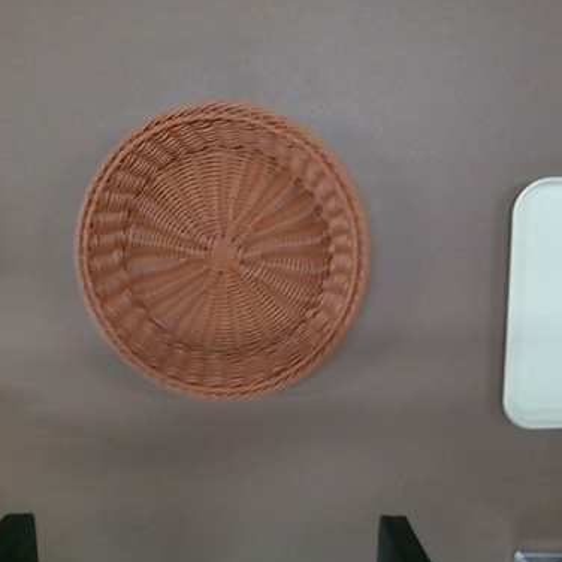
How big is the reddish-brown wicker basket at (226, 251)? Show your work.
Real span ≈ 28.8 cm
Edges: (141, 127), (305, 374)
Span in the image = √((305 − 141)² + (374 − 127)²) = 296 px
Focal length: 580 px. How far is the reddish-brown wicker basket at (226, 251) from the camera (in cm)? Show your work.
Distance from the camera = focal length × real span / span in the image = 580 × 28.8 / 296 = 56.4 cm
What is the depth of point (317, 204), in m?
0.589
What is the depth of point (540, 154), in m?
0.580
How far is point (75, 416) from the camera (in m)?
0.684
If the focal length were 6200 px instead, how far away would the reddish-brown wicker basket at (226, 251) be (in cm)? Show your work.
Distance from the camera = focal length × real span / span in the image = 6200 × 28.8 / 296 = 603.2 cm
